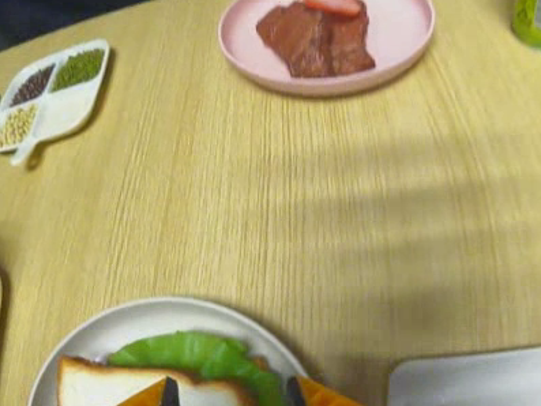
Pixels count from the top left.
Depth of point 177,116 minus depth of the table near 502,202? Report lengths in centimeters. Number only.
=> 12.4
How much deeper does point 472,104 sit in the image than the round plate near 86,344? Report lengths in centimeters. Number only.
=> 4.2
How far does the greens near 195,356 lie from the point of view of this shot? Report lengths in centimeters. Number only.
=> 24.8
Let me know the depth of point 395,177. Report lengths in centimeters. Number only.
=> 30.2
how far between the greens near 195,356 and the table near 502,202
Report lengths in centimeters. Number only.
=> 22.5
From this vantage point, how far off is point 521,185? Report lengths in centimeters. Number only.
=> 27.2
